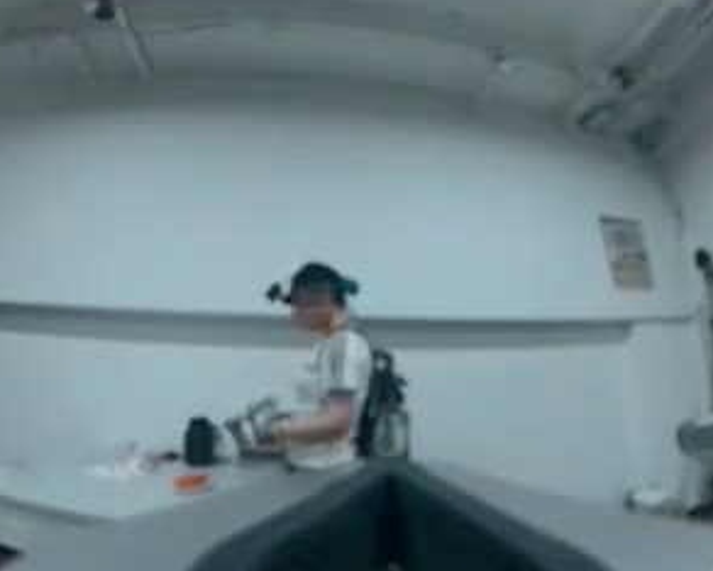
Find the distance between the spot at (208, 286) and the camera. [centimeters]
189.9 cm
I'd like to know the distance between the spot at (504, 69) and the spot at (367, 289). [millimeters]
1645 mm
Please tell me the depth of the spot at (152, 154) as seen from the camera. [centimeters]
206.1 cm
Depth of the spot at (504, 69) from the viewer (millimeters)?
2022 mm
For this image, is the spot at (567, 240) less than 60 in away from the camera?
no
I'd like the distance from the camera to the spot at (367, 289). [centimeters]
199.5 cm
